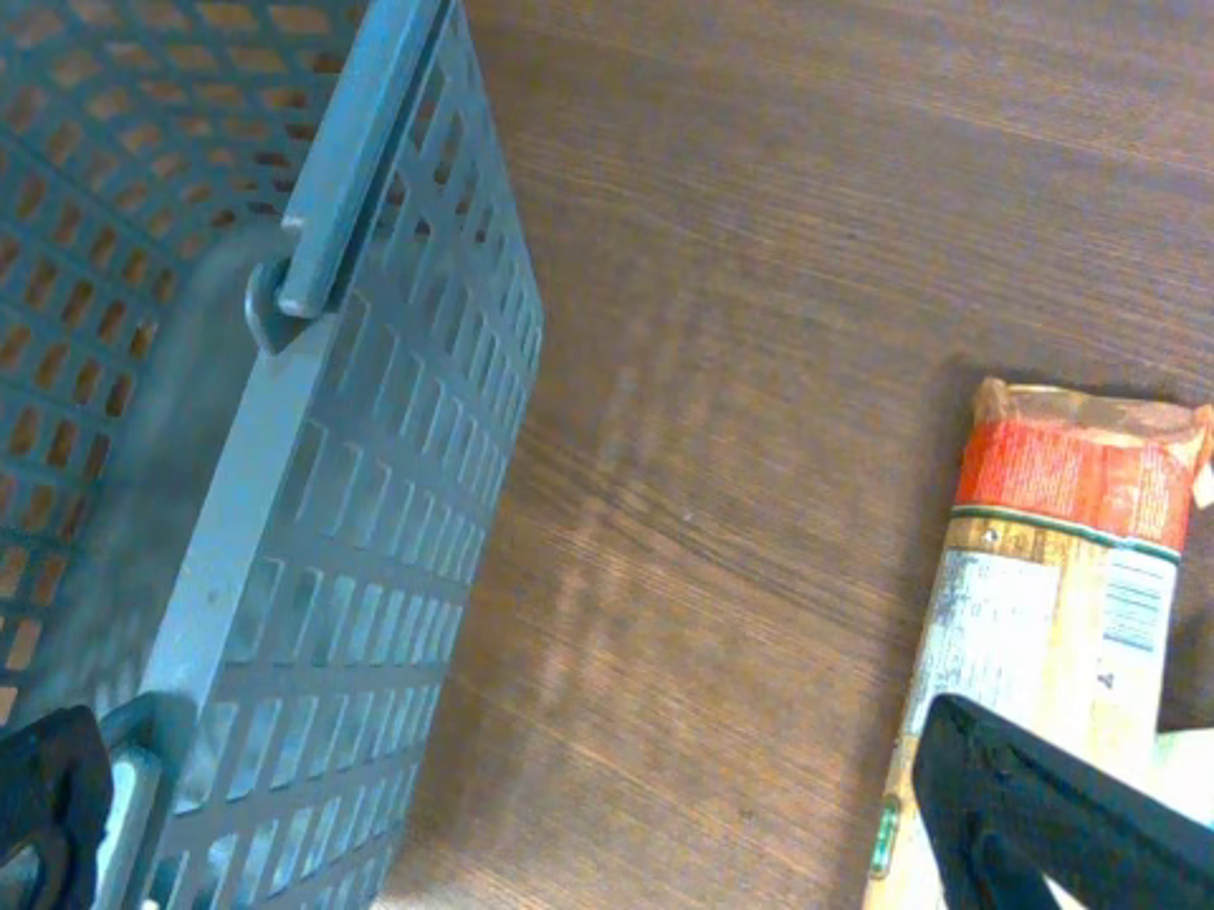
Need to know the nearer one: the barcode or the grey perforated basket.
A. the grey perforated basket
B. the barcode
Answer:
B.
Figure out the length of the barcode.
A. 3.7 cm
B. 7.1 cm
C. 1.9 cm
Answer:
A.
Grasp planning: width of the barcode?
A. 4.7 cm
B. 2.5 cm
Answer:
B.
